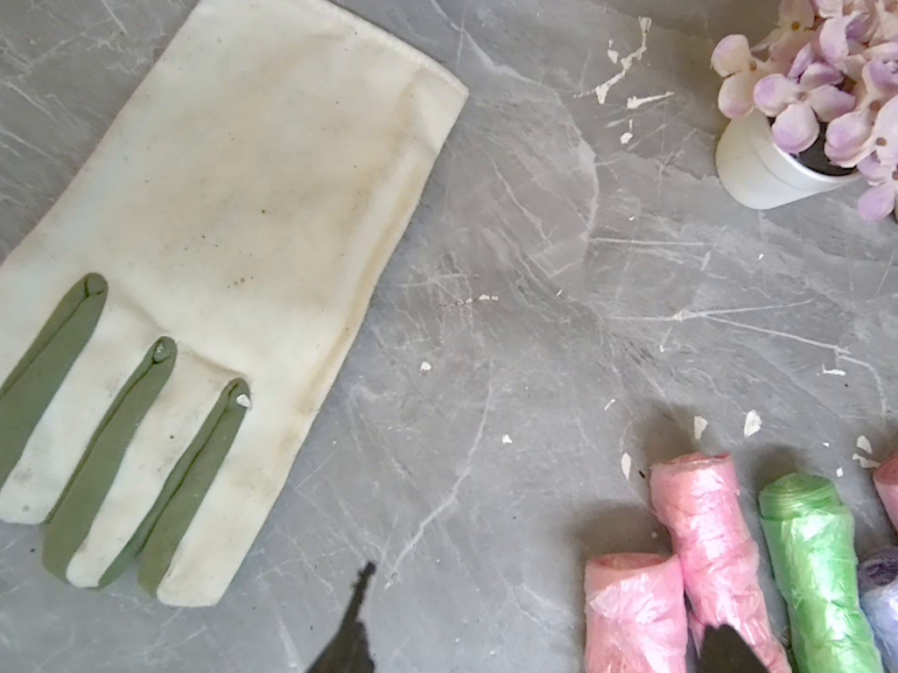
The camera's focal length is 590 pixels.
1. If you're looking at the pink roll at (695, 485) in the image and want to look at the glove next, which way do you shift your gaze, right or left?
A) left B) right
A) left
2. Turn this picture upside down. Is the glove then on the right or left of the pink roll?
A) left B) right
B) right
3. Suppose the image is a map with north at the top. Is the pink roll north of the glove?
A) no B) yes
A) no
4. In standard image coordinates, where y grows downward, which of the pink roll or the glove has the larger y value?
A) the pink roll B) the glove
A) the pink roll
